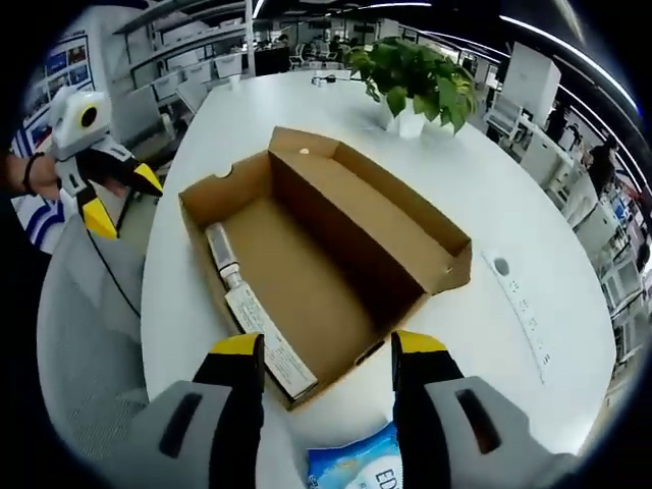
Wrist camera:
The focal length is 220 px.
what is the distance from camera to the point at (331, 103) minus the distance to the point at (462, 162)
Answer in centimeters. Format: JSON -> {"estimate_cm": 20.0}
distance from camera to the point at (485, 303)? Answer in centimeters. Format: JSON -> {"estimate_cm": 25.4}
What depth would a depth sensor at the camera report for the point at (489, 227)? Answer in centimeters. Format: JSON -> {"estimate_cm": 34.5}
Which lies at the greater depth: the point at (248, 344) or the point at (499, 188)? Format: JSON -> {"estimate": "point at (499, 188)"}
Estimate the distance between the camera and the point at (321, 268). Answer in centimeters. Format: JSON -> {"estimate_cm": 28.2}
Find the distance between the point at (321, 268) and the point at (485, 303). Answer in centimeters. Format: JSON -> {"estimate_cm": 25.9}
